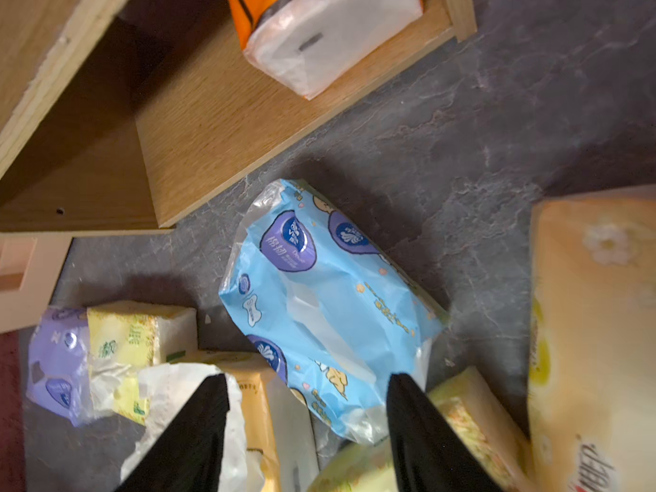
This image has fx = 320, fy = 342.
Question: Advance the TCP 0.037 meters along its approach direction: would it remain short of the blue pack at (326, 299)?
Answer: yes

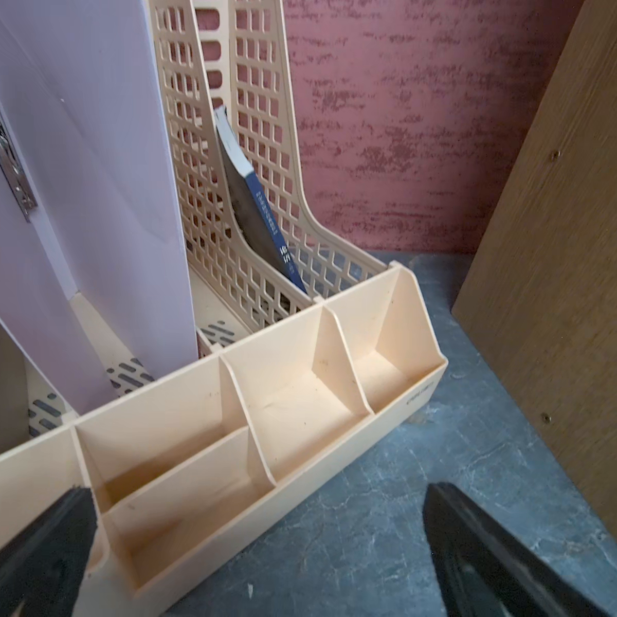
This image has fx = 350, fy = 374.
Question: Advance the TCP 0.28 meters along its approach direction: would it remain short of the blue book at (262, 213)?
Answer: no

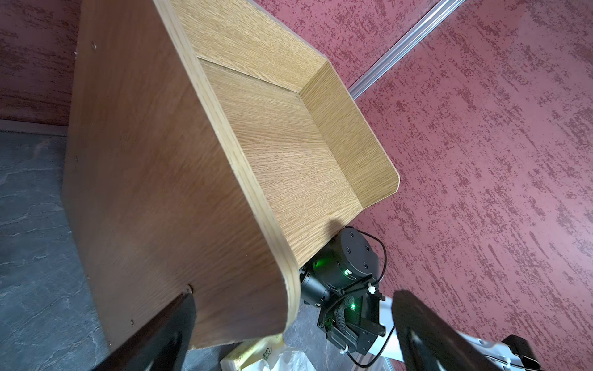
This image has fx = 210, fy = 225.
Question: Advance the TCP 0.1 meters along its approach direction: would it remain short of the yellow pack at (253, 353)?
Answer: yes

